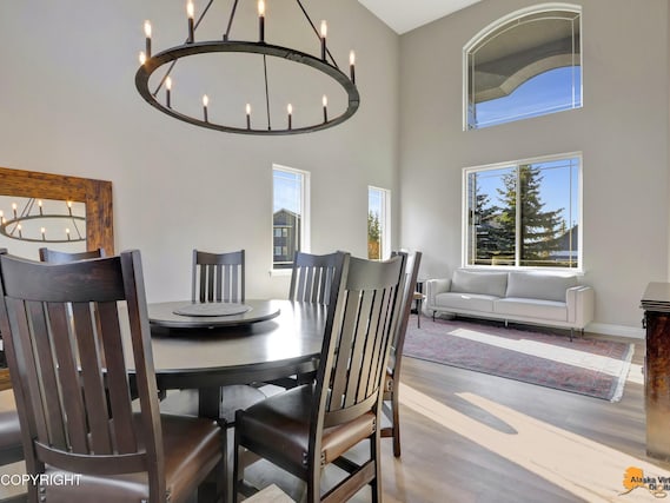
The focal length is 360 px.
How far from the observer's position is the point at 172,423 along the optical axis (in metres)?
1.20

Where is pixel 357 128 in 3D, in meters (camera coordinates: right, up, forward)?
(0.36, 1.97, 5.79)

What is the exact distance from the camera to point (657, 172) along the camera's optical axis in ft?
14.2

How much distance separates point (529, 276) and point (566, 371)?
2049 mm

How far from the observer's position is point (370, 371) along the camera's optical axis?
4.35 feet

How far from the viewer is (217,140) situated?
3.96 m

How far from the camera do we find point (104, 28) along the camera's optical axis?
3085 millimetres

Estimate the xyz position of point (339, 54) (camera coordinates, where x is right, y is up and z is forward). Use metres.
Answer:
(0.07, 3.03, 5.55)

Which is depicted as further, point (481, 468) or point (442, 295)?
point (442, 295)

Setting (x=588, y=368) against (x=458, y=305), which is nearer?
(x=588, y=368)

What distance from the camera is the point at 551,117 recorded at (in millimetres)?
5126

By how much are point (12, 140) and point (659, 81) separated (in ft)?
21.5

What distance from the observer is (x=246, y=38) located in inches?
170

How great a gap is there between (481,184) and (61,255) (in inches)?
221

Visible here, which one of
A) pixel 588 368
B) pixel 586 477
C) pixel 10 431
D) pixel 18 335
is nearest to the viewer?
pixel 18 335

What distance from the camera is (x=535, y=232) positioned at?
5.37 m

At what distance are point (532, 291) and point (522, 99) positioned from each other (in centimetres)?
293

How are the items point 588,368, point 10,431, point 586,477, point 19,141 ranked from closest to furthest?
point 10,431, point 586,477, point 19,141, point 588,368

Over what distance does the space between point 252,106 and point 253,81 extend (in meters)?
0.31

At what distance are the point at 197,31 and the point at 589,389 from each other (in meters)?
4.88

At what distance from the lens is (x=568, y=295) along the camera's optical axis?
14.3ft

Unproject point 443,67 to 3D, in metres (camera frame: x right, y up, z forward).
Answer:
(1.85, 3.14, 6.19)
